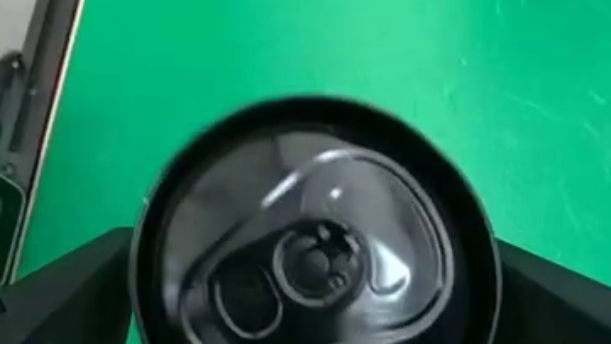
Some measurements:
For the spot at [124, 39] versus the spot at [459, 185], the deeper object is the spot at [124, 39].
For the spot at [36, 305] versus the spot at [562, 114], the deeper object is the spot at [562, 114].
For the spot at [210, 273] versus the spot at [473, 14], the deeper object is the spot at [473, 14].
